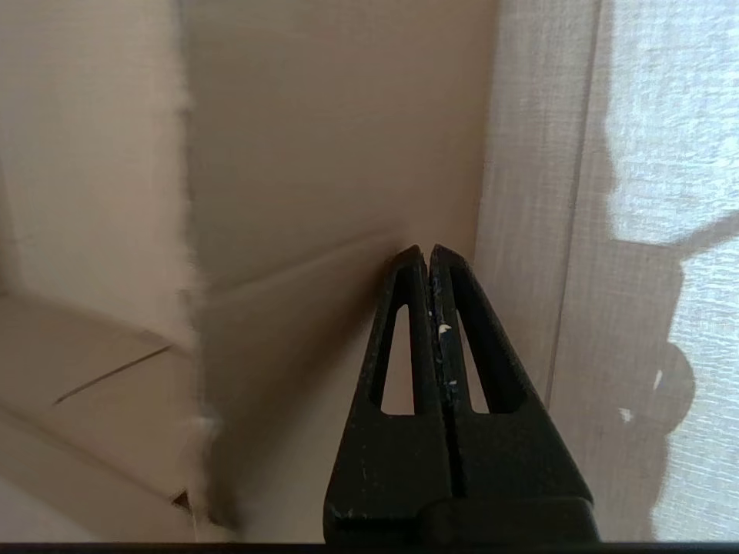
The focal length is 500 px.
At what distance from the camera does the spot at pixel (593,281) appear? (Unit: centimetres) Round it.
=> 15
How far is the spot at pixel (720,415) from me, looking through this camera? (Unit: centimetres) Round it.
=> 15
Please estimate how far the spot at pixel (613,308) lies from the spot at pixel (627,244). (Unit: centimetres) Round it.
=> 2
How far away from the viewer does the spot at pixel (686,317) sit? (Unit: centimetres) Round it.
=> 15
The spot at pixel (613,308) is how far from the camera? (Unit: centimetres) Round it.
=> 15
Tell me how far it is between the spot at pixel (593,281) and the spot at pixel (686,317). (Unit: centimetres) Round it.
=> 3
